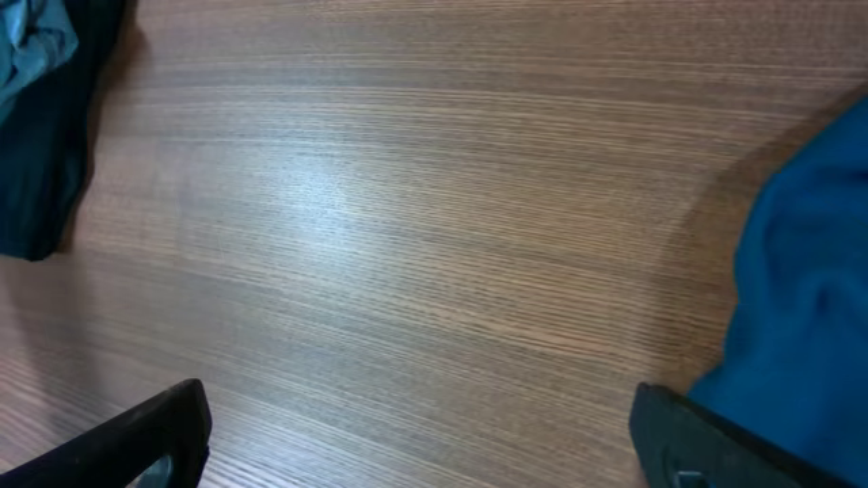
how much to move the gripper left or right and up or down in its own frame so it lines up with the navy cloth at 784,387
Go 16.1 centimeters right and 7.1 centimeters down.

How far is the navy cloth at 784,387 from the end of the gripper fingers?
My estimate: 19.5 centimeters.

